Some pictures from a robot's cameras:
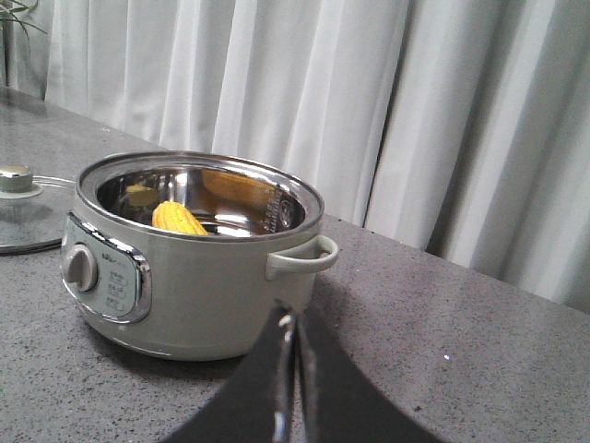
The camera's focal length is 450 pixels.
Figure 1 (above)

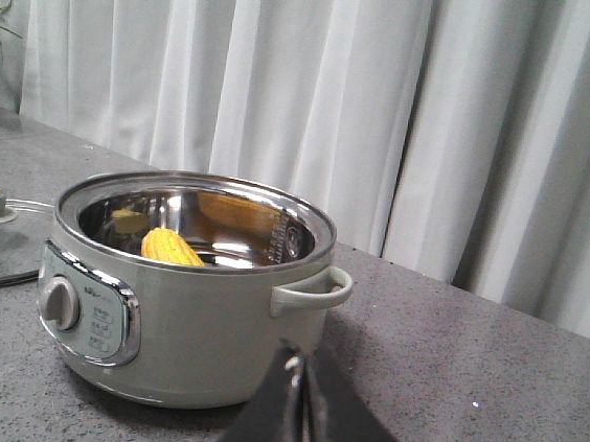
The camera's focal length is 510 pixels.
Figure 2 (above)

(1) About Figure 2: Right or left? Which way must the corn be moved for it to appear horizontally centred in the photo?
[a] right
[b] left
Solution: a
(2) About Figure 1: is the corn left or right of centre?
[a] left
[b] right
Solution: a
